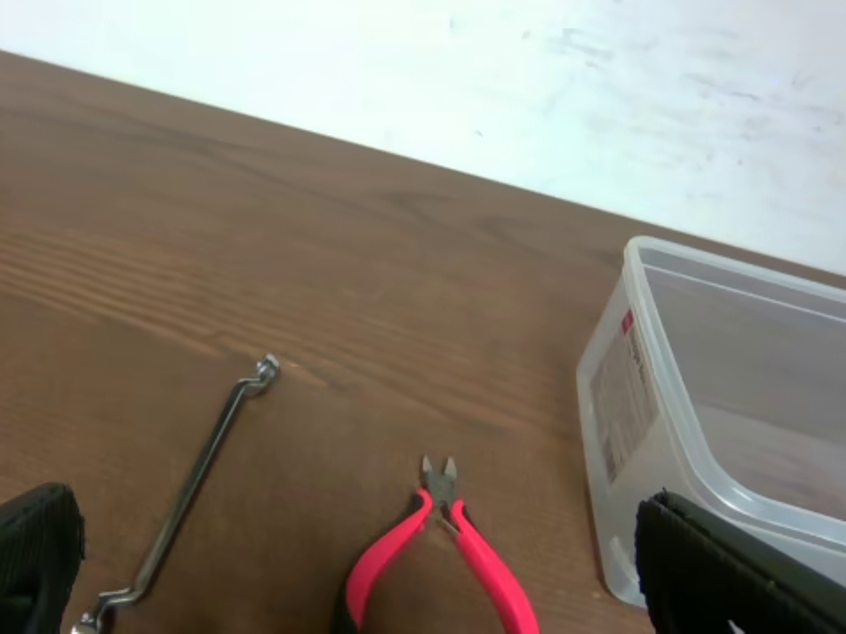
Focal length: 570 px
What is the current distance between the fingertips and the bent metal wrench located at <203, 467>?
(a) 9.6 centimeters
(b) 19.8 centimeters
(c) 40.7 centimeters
b
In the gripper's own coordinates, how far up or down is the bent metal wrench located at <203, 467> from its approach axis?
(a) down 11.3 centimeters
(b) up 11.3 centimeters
a
